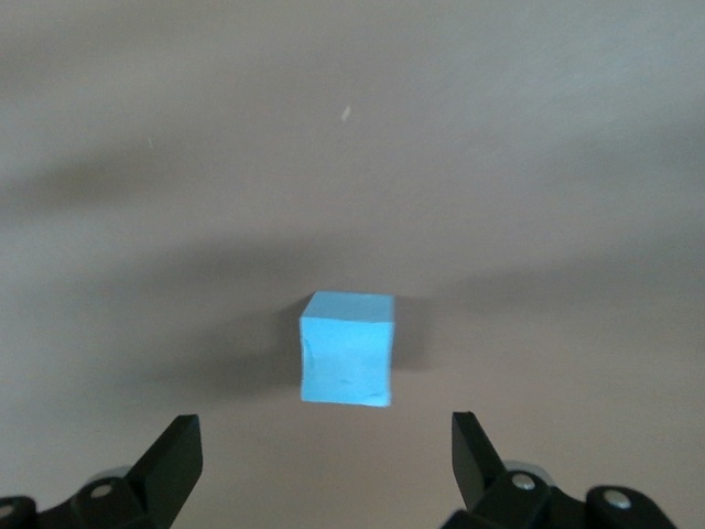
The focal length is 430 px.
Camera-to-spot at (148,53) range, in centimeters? 30.2cm
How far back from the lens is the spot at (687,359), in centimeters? 32.4cm
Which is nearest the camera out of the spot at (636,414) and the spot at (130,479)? The spot at (130,479)
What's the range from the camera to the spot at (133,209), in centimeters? 32.7cm
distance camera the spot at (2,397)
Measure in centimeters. 37.4cm
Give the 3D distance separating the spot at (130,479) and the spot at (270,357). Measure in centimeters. 23.9cm
